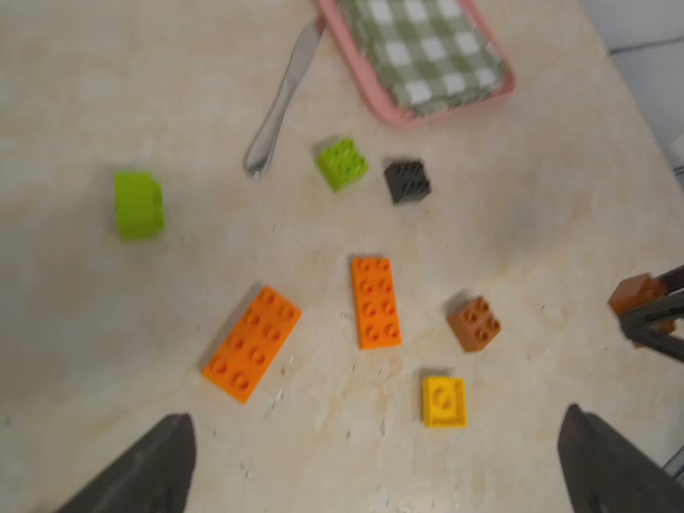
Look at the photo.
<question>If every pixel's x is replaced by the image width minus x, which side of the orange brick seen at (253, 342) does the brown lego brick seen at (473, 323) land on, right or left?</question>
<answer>left</answer>
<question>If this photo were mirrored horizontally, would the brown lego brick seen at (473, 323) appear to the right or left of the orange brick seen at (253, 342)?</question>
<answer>left</answer>
